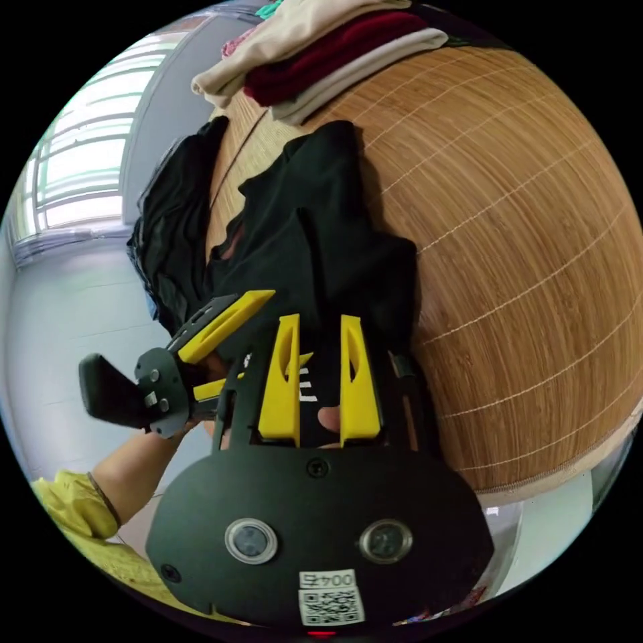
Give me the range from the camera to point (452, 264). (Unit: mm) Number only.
103
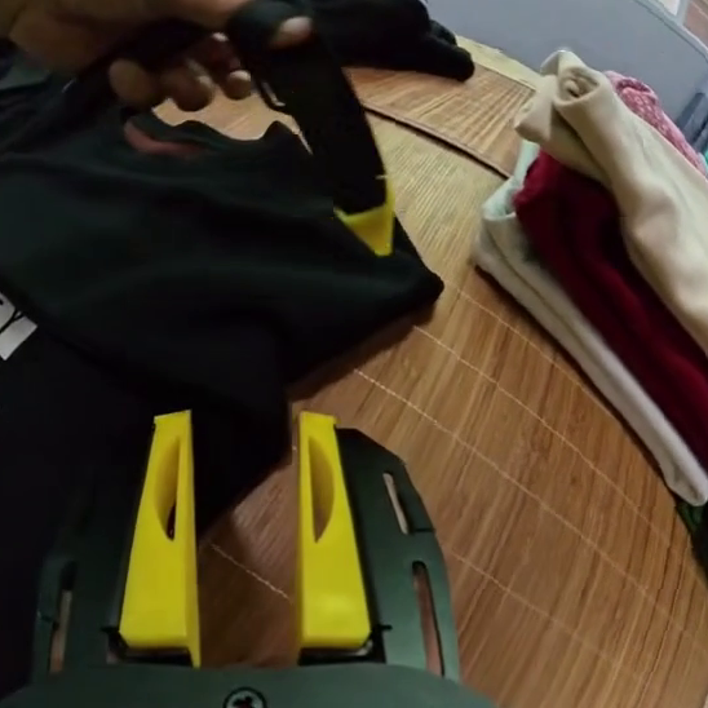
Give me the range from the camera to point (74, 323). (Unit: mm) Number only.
155
